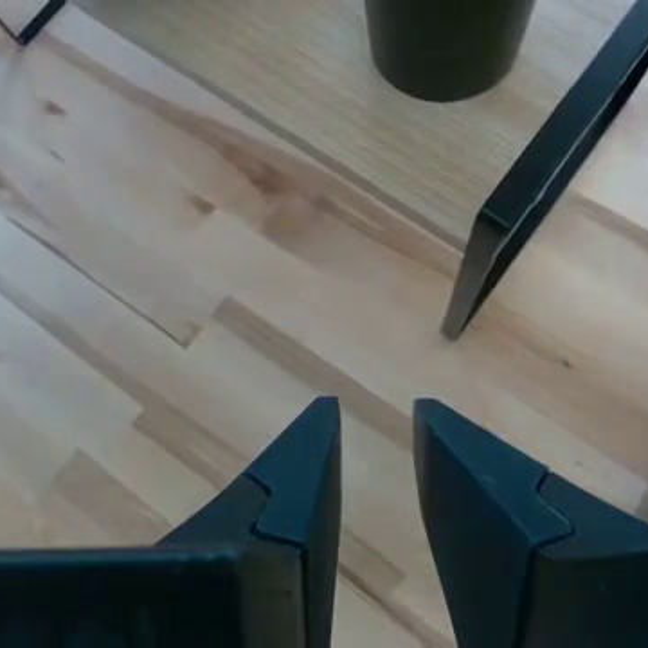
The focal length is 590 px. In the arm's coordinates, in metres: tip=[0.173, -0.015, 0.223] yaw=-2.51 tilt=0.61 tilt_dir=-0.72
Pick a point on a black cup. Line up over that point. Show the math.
Black cup: at (443, 42)
Going straight down, the gripper lands at: (418, 454)
Gap right in the image ≈ 0.016 m
Gap up in the image ≈ 0.139 m
Image right, in the arm's axes = (cos(yaw), sin(yaw)) = (cos(-2.51), sin(-2.51)) = (-0.807, -0.590)
Image up, in the arm's axes = (-sin(yaw), cos(yaw)) = (0.590, -0.807)
Move = gap right · image right + gap up · image up = 0.016 · (-0.807, -0.590) + 0.139 · (0.590, -0.807) = (0.069, -0.122) m
Target = tip + move = (0.173, -0.015) + (0.069, -0.122) = (0.242, -0.137) m
Distance to move = √(0.069² + (-0.122)²) = 0.140 m
Lined up to begin with (within 0.02 m)? 0.140 ≥ 0.02, so no
